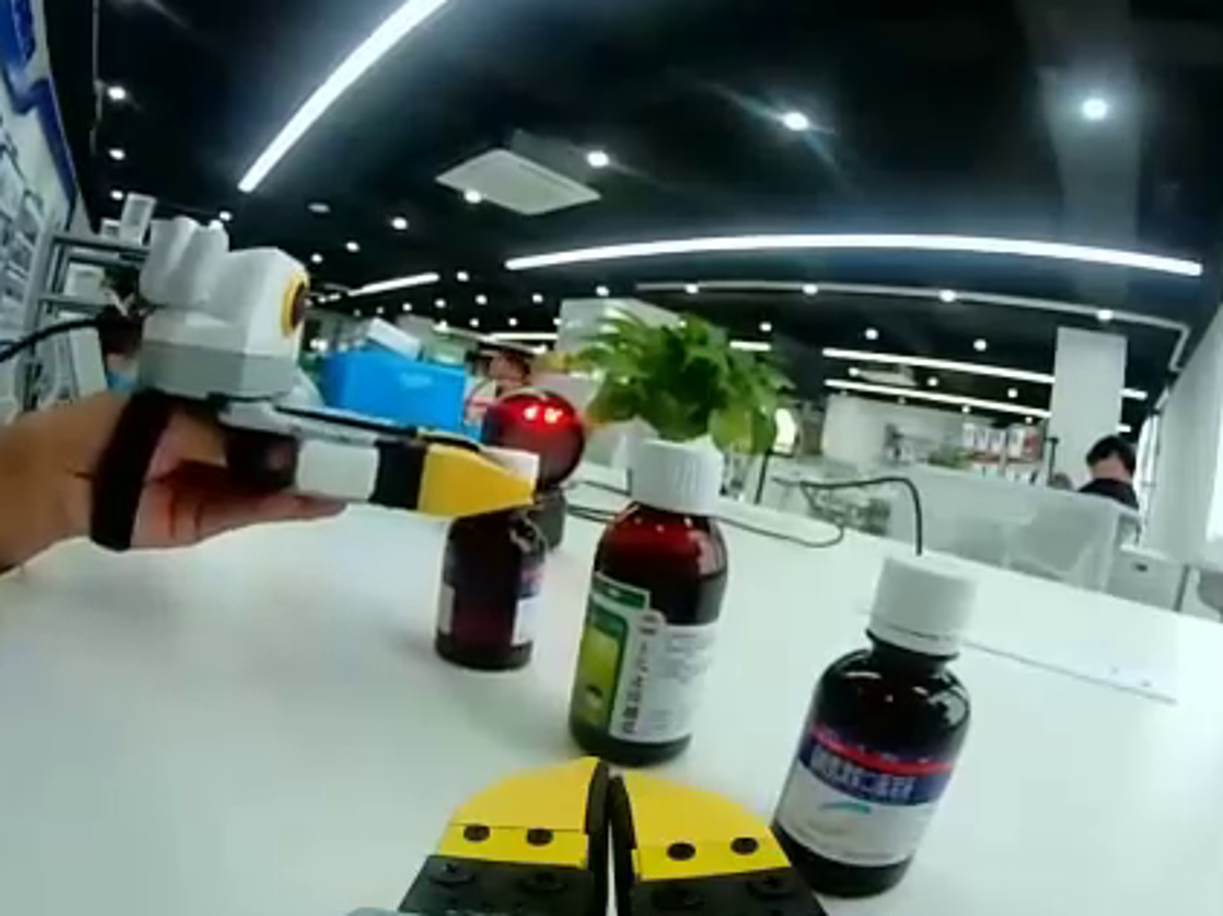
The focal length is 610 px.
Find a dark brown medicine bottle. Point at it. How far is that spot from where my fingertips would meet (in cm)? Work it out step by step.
Where the fingertips would meet: pixel (680, 721), depth ≈ 12.8 cm
Dark brown medicine bottle: pixel (656, 584), depth ≈ 19.7 cm
Forward = object depth - fingertip depth = 19.7 - 12.8 = 6.9 cm
Right of the fingertips ≈ -0.2 cm
Down from the fingertips ≈ -1.9 cm
Total distance = √(forward² + right² + down²) = √(6.9² + (-0.2)² + (-1.9)²) = 7.2 cm
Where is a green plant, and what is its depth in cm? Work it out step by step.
Position in the image: (682, 381)
Edge pixels: (583, 353), (779, 404)
Size in the image = √((779 - 583)² + (404 - 353)²) = 203 px
True size ≈ 32.6 cm
Distance = focal length · true size / size in the image = 610 · 32.6 / 203 = 98.0 cm
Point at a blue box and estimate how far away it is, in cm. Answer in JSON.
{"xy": [381, 384], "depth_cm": 70.0}
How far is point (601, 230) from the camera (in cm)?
472.9
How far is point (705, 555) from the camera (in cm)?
20.2
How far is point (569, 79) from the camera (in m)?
2.893
